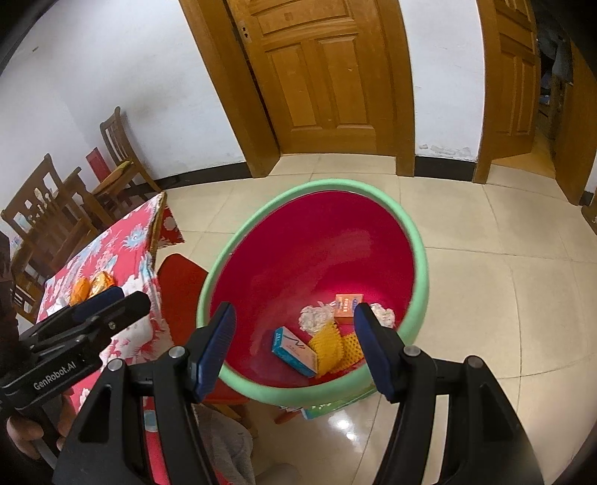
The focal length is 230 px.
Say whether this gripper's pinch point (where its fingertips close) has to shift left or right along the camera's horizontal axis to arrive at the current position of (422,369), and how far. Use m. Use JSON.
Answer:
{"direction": "right", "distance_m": 0.042}

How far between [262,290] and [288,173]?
1140mm

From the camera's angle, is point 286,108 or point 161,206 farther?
point 286,108

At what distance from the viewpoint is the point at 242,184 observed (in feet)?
4.703

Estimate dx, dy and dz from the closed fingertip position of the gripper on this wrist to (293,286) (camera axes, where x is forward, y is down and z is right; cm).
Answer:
(27.0, 3.2, -0.6)

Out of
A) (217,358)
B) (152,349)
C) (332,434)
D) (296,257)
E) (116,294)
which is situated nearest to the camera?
(217,358)

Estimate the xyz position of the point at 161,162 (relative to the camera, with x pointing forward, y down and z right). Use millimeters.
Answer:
(1556, -696, -1107)

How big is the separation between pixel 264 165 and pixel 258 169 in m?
0.045

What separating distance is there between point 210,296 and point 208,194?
1.402 m

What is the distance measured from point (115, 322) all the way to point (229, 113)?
1.294 meters

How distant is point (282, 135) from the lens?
1.411m

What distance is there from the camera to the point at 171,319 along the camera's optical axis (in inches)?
12.57

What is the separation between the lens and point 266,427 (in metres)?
0.531

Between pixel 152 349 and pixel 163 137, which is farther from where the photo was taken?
pixel 163 137

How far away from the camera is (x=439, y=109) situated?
743 mm

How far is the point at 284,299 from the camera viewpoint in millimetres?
396

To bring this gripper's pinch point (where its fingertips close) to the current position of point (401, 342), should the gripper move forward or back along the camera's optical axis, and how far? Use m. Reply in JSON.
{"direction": "back", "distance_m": 0.048}

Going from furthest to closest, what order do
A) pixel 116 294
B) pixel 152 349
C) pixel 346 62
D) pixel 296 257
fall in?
pixel 346 62 → pixel 296 257 → pixel 152 349 → pixel 116 294

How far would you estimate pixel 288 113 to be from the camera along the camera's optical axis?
127.3cm

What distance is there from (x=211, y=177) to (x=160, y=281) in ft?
4.575

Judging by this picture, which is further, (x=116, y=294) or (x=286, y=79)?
(x=286, y=79)

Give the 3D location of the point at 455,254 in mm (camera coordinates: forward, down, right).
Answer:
(735, 30, 613)

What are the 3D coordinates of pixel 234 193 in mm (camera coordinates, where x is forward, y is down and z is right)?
(1392, -338, -391)

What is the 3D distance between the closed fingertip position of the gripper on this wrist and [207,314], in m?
0.150

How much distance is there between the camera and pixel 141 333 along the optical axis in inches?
7.88

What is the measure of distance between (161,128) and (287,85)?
94.1 cm

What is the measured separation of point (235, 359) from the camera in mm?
233
